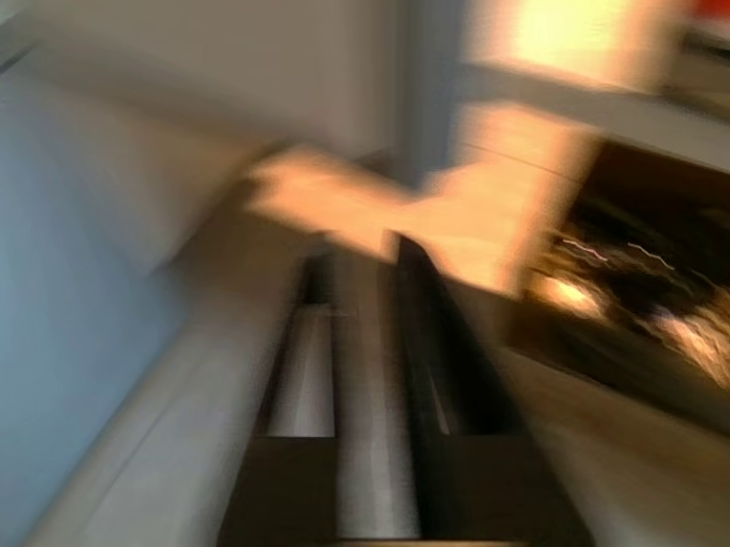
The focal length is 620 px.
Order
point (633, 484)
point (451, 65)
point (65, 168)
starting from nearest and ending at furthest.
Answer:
point (451, 65)
point (65, 168)
point (633, 484)

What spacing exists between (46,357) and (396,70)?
2.634 ft

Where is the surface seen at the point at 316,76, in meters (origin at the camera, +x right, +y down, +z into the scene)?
(-0.033, -0.132, 0.414)

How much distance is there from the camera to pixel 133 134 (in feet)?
3.293

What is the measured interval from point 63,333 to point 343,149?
0.694 meters

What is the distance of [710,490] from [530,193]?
69.4 centimetres

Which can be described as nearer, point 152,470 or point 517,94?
point 517,94

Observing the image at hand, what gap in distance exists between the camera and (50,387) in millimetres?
969

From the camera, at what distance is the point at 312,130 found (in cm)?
46.1

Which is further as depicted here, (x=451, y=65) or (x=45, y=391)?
(x=45, y=391)

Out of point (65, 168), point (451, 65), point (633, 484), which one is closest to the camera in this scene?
point (451, 65)

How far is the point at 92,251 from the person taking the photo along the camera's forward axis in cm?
93.0

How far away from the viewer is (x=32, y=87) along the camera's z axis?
727mm

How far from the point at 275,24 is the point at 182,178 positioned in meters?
0.824

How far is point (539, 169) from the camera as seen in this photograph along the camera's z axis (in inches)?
59.62

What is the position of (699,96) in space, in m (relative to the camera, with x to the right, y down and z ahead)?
(0.230, -0.123, 0.448)

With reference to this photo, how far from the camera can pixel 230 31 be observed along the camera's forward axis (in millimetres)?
422

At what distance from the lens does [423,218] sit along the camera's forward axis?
1.428 metres

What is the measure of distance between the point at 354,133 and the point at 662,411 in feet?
3.242

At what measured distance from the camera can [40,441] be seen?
1007 mm

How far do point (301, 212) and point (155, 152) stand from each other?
1.479ft

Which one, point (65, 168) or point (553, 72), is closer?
point (553, 72)

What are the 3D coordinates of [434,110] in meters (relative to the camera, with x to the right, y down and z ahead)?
(0.042, -0.103, 0.394)
